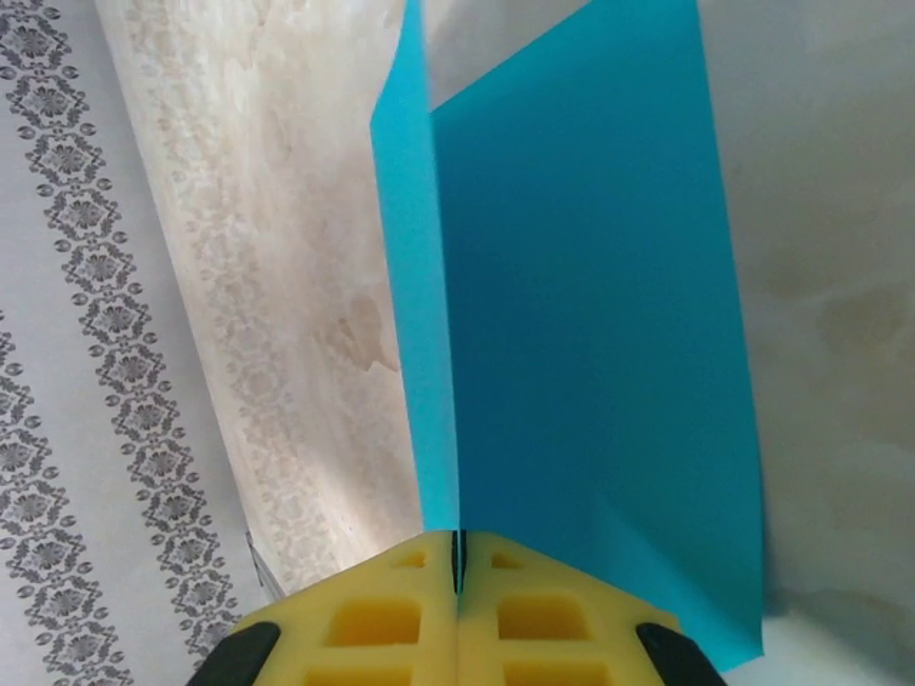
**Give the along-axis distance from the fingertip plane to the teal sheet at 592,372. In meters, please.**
Around 0.017 m.

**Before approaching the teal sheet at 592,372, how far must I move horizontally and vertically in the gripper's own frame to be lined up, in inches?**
0.9 in to the right; 1.0 in up.

